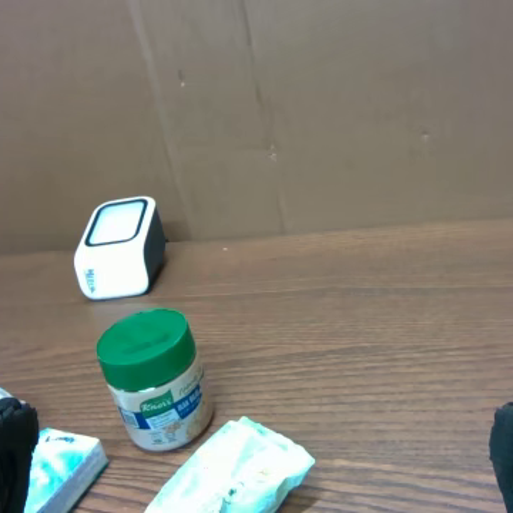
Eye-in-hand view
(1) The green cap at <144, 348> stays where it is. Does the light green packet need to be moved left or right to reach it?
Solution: left
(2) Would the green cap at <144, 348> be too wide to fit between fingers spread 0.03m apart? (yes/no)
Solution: yes
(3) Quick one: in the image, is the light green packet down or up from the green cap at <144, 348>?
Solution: down
